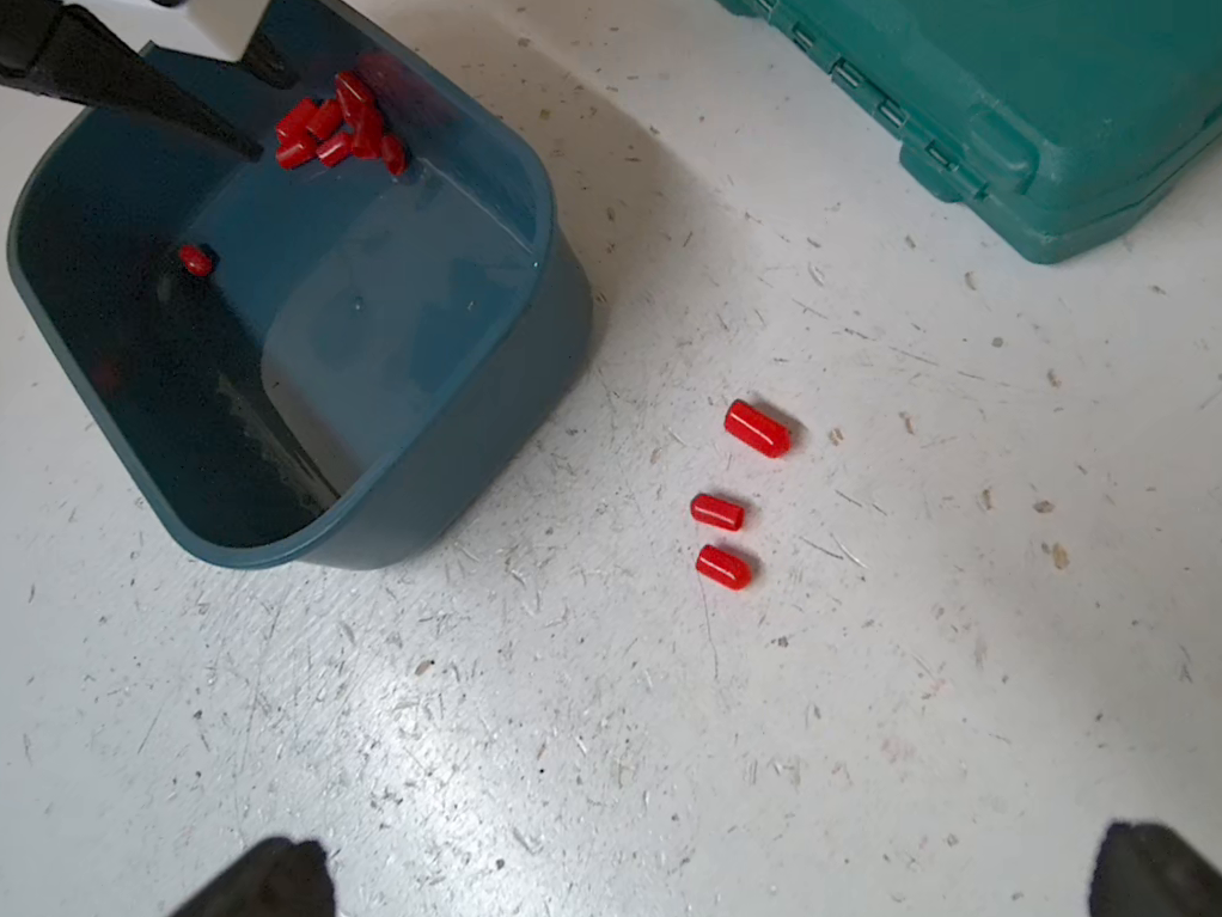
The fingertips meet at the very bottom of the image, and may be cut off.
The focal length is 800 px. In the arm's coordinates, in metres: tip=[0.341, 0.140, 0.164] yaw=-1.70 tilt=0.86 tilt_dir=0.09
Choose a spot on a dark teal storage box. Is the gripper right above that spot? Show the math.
Dark teal storage box: pixel (312, 396)
Going straight down, the gripper lands at: (825, 819)
Gap right in the image ≈ -0.209 m
Gap up in the image ≈ 0.148 m
Image right, in the arm's axes = (cos(yaw), sin(yaw)) = (cos(-1.70), sin(-1.70)) = (-0.129, -0.992)
Image up, in the arm's axes = (-sin(yaw), cos(yaw)) = (0.992, -0.129)
Move = gap right × image right + gap up × image up = -0.209 × (-0.129, -0.992) + 0.148 × (0.992, -0.129) = (0.174, 0.188) m
New position = tip + move = (0.341, 0.140) + (0.174, 0.188) = (0.515, 0.328) m
Length of the move = √(0.174² + 0.188²) = 0.256 m
Lined up (within 0.02 m)? 0.256 ≥ 0.02, so no
